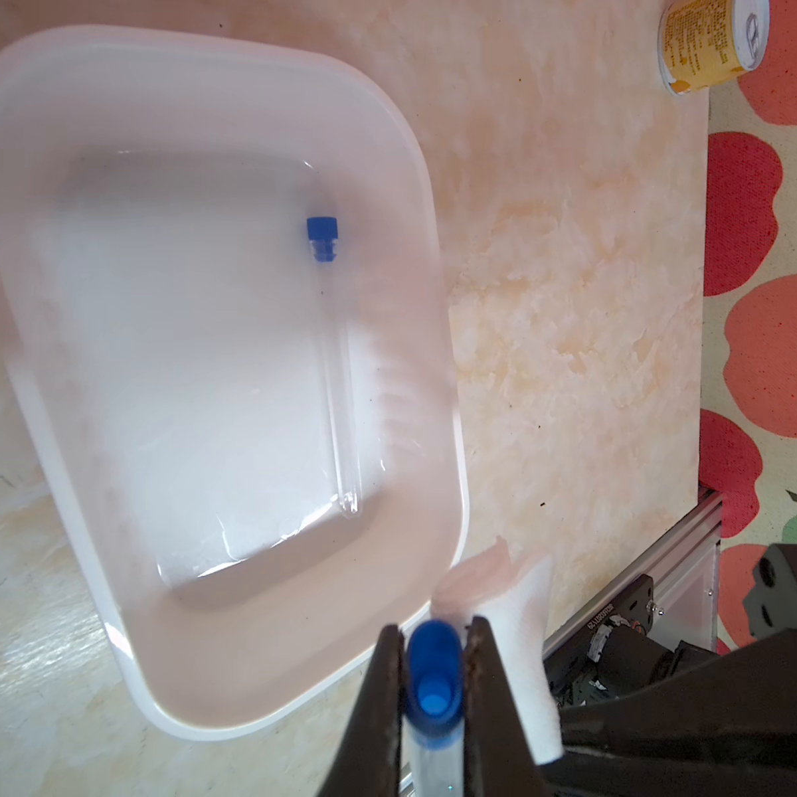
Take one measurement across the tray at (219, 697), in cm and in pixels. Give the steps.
Real span: about 16.2 cm
Edges: (26, 424), (442, 278)
Apparent span = sqrt((442 - 26)^2 + (424 - 278)^2) = 441 px
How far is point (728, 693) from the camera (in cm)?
10.8
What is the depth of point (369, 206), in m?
0.232
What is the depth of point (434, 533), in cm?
25.5
